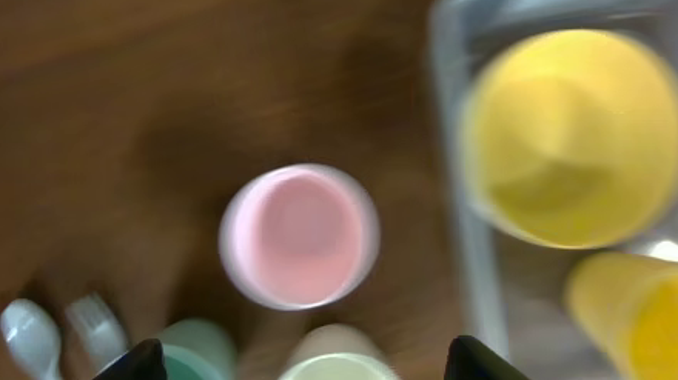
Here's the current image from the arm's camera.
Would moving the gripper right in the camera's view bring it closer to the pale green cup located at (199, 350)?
no
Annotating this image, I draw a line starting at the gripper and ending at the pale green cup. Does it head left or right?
left
